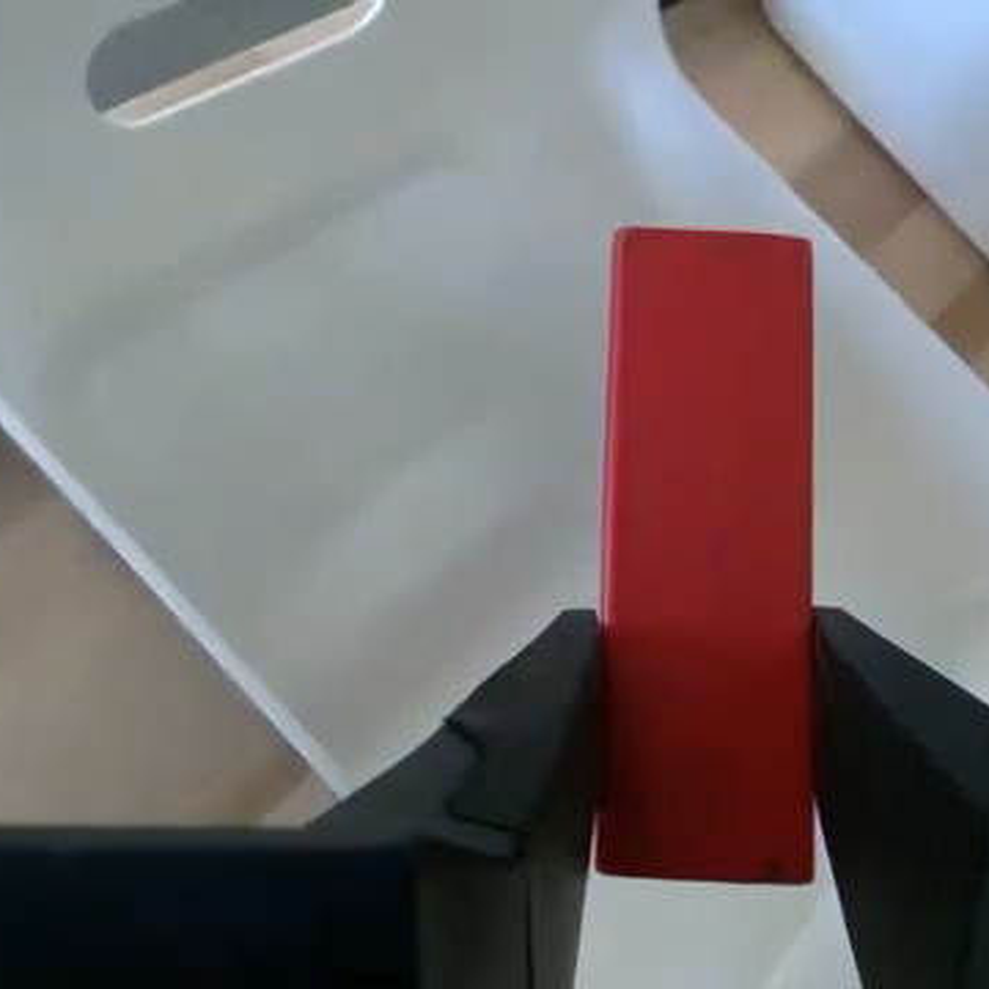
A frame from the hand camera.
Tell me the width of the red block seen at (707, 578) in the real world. Something like 2.3 cm.
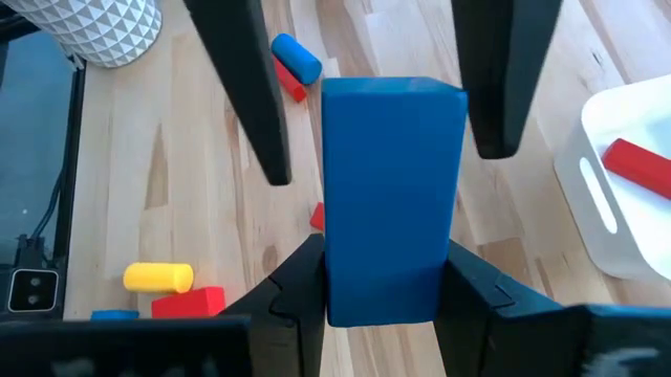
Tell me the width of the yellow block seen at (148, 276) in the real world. Something like 2.8 cm.
